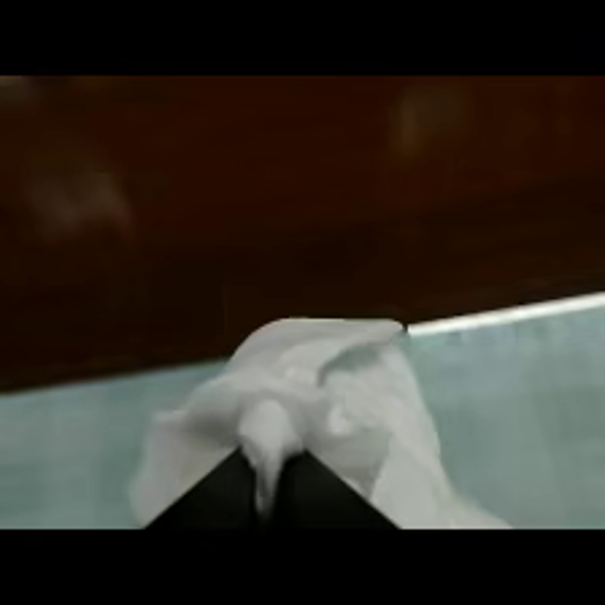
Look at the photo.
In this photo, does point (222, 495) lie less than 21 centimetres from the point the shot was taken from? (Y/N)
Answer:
Y
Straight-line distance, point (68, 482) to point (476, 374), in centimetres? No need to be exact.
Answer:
30 centimetres
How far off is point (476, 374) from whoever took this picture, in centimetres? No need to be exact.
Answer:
42 centimetres
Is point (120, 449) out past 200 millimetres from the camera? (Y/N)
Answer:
Y
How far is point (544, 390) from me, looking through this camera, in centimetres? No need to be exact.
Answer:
41 centimetres
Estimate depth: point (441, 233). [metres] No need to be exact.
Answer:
0.47 metres
